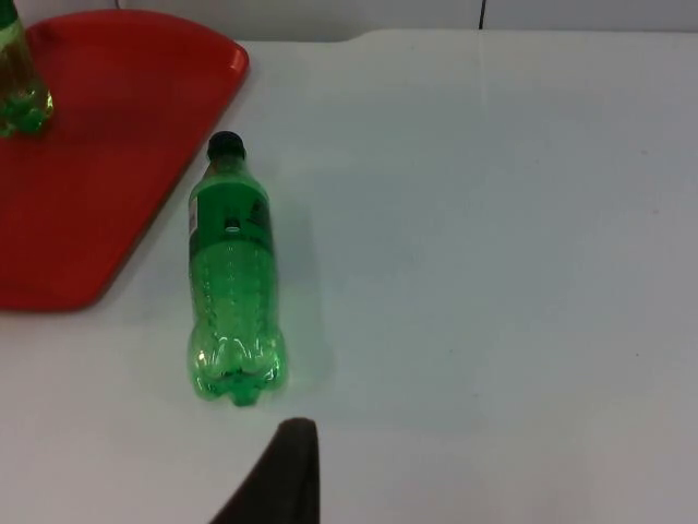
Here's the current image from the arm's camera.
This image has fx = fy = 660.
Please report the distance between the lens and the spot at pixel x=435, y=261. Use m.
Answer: The spot at pixel x=435, y=261 sits about 0.513 m away.
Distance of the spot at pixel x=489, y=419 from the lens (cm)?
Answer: About 42.5 cm.
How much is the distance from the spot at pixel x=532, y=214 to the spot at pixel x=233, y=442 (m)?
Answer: It's about 0.298 m.
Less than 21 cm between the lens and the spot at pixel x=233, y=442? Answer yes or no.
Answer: No.
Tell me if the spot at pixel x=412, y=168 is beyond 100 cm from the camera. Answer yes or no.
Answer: No.
